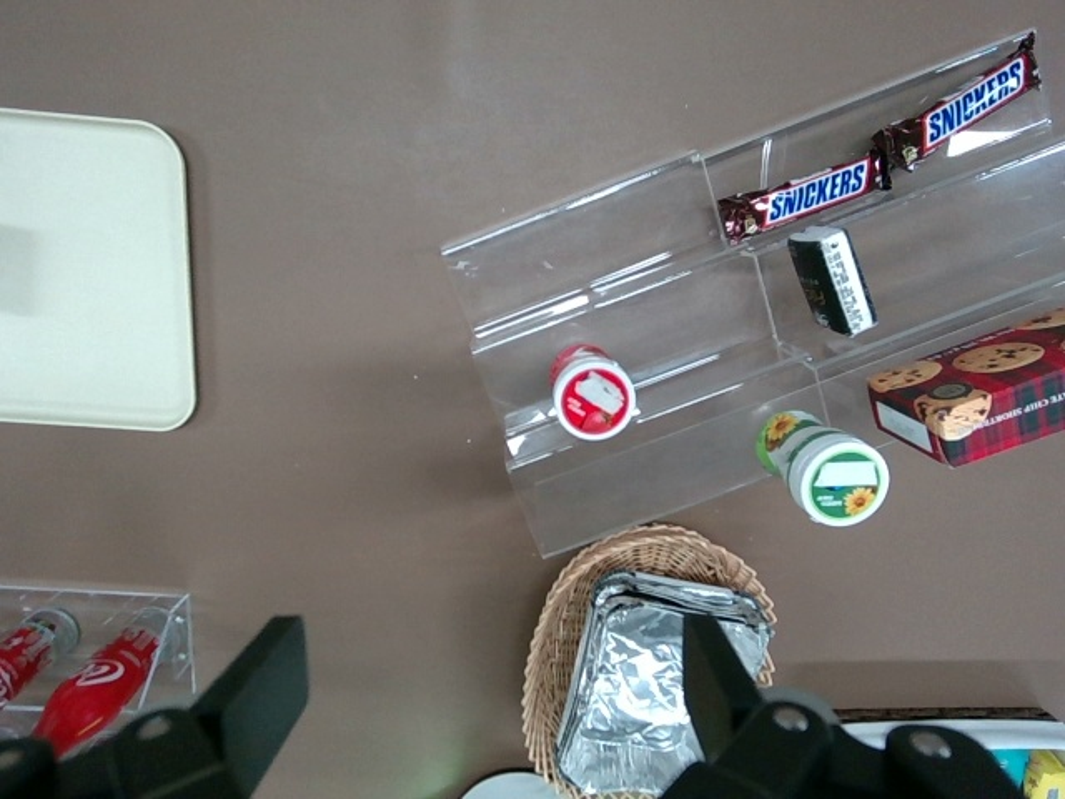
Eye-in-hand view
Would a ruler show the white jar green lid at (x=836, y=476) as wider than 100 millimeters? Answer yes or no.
no
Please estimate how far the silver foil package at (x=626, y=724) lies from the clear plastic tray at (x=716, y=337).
340 millimeters
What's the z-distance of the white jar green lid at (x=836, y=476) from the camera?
363 millimeters
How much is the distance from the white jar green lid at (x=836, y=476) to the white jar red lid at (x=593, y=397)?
143 millimeters
